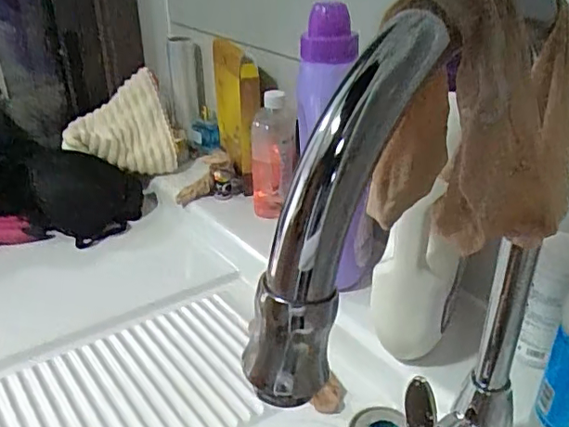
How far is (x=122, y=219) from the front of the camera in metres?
0.83

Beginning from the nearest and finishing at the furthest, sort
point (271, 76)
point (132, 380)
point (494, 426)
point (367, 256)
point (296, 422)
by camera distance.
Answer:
point (494, 426), point (296, 422), point (132, 380), point (367, 256), point (271, 76)

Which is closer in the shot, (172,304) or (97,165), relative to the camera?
(172,304)

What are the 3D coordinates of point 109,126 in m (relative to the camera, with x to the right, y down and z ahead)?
(-0.293, -0.146, 0.930)

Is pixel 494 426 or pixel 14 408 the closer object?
pixel 494 426

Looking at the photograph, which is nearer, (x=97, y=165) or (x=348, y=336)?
(x=348, y=336)

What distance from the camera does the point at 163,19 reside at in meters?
1.09

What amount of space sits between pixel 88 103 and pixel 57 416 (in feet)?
2.21

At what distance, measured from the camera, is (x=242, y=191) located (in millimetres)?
851

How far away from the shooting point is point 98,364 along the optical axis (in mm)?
598

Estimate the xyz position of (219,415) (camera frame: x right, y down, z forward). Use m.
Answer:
(-0.063, 0.195, 0.532)

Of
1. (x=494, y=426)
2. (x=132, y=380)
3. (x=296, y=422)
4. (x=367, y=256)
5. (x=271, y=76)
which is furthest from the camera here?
(x=271, y=76)

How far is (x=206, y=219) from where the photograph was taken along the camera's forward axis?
33.73 inches

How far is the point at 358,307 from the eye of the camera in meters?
0.63

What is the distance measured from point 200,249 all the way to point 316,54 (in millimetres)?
353

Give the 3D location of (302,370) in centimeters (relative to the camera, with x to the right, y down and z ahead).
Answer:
(0.6, 5.1, 17.8)

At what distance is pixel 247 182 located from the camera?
0.84 metres

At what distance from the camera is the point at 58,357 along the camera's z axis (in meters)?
0.60

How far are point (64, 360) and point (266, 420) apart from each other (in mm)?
237

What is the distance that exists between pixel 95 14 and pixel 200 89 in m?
0.26

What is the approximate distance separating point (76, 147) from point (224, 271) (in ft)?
1.04

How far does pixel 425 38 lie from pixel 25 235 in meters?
0.76

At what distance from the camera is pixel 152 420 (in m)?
0.53
